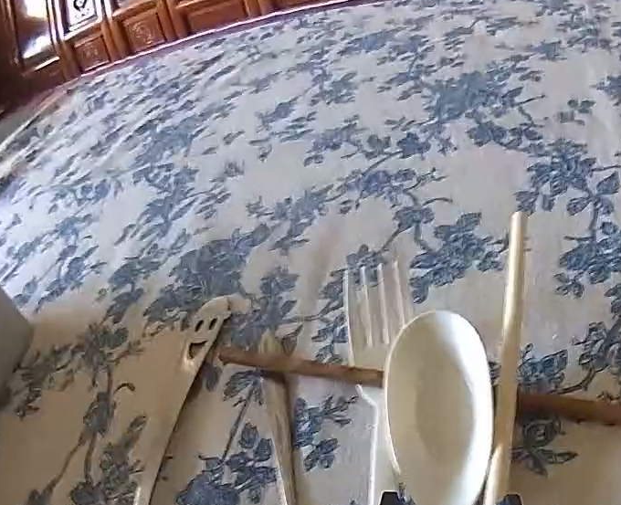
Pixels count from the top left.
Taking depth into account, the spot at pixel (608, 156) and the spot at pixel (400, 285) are 12.9 cm apart.
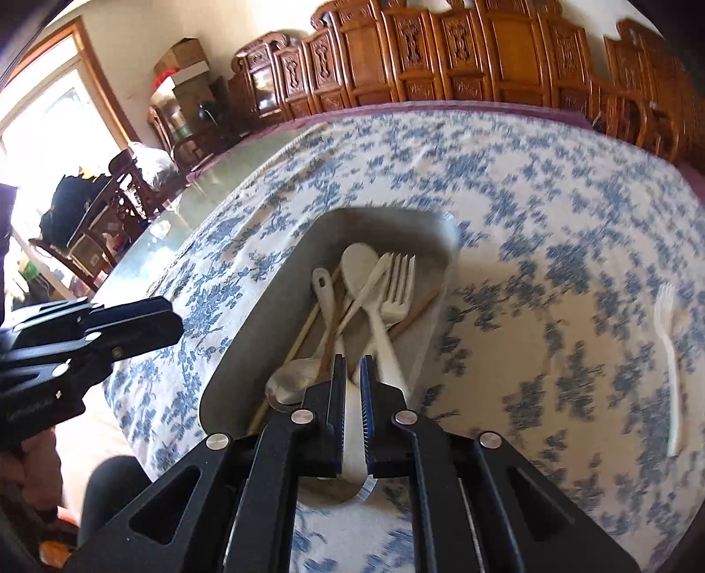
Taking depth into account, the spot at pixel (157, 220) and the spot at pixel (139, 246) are 10.9 cm apart.
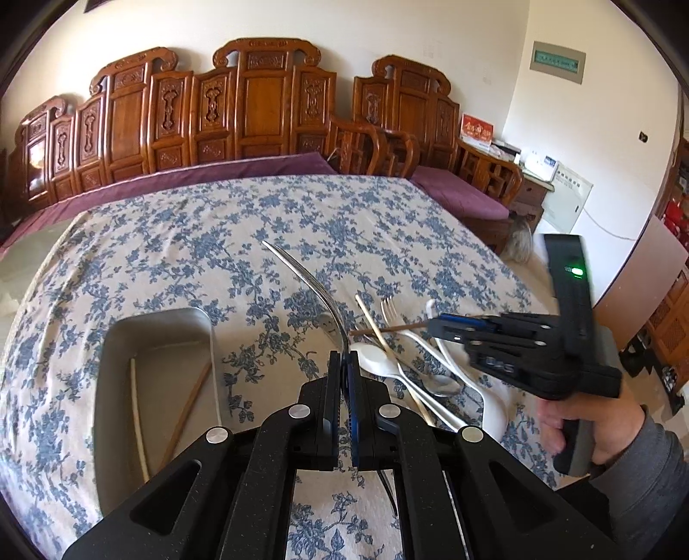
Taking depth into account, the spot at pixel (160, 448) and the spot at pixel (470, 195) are 131.5 cm apart.
